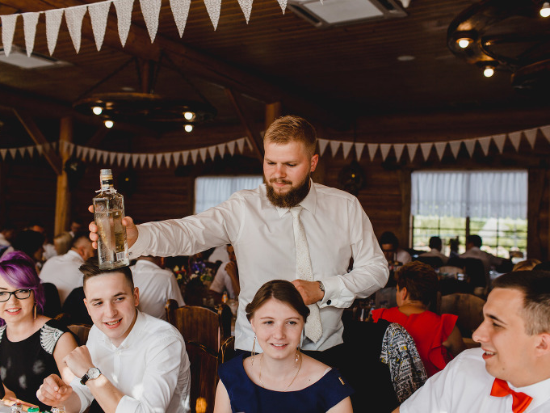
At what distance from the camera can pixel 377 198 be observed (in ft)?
36.5

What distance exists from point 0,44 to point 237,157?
6.44 metres

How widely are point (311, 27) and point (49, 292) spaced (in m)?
3.79

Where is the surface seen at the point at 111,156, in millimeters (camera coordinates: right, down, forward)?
(-3776, -1159, 12425)

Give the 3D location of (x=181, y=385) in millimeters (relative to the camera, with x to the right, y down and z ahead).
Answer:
(-419, 802, 2397)

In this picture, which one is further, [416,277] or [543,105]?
[543,105]

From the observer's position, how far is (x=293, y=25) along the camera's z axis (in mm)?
5803

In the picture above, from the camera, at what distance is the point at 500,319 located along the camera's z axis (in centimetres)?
165

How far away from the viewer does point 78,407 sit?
224 cm

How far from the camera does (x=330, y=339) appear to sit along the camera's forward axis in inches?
90.7

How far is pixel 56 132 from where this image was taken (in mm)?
13851

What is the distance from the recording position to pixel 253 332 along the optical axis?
2.23 meters

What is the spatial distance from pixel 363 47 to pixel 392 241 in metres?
2.81

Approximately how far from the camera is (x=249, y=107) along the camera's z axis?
418 inches

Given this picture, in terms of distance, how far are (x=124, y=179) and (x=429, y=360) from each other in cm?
1184

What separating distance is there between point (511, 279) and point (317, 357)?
0.90 metres

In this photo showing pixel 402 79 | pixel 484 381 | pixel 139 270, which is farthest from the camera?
pixel 402 79

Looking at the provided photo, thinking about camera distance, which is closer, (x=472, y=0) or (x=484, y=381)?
(x=484, y=381)

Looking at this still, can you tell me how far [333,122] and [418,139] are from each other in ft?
5.87

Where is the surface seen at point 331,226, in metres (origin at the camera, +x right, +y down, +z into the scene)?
(0.24, 0.09, 2.31)

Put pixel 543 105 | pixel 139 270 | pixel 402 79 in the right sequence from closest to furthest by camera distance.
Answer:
pixel 139 270 < pixel 402 79 < pixel 543 105

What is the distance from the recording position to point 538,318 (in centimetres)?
160
